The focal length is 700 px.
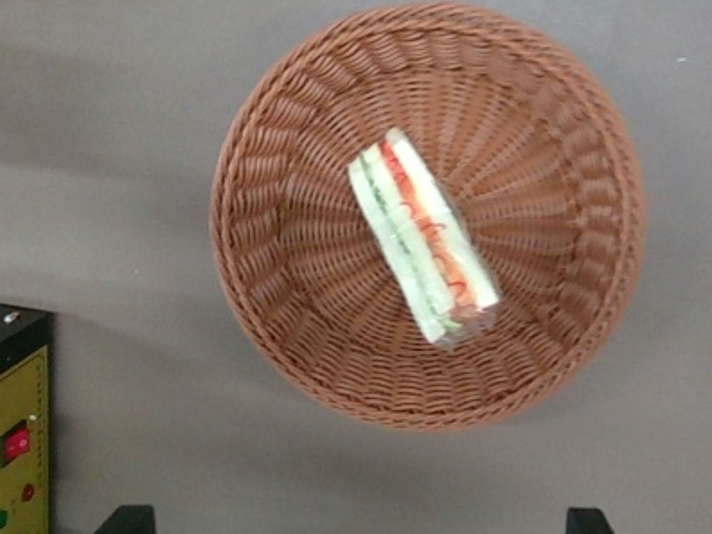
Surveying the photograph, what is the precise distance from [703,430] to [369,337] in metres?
0.28

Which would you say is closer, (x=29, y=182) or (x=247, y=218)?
(x=247, y=218)

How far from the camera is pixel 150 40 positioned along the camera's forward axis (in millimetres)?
513

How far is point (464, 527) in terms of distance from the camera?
585 mm

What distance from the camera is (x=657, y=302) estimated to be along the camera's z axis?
51.7 centimetres

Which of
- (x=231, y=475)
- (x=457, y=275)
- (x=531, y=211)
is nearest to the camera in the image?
(x=457, y=275)

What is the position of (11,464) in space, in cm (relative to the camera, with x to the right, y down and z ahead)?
(-25.5, 14.8, 53.5)

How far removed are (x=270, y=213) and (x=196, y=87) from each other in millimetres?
103

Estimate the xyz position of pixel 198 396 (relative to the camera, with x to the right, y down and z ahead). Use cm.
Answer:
(-12.8, 10.7, 58.1)

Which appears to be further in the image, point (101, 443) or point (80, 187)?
point (101, 443)

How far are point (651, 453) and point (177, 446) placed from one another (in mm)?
396

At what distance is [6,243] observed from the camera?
1.855 ft

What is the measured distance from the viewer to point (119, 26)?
51.3cm

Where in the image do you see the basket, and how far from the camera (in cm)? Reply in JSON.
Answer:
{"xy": [427, 213], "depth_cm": 44.1}

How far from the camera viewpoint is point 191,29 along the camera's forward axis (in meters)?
0.51

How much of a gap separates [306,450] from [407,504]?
9.8cm

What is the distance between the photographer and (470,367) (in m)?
0.53

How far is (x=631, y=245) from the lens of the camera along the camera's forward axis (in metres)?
0.45
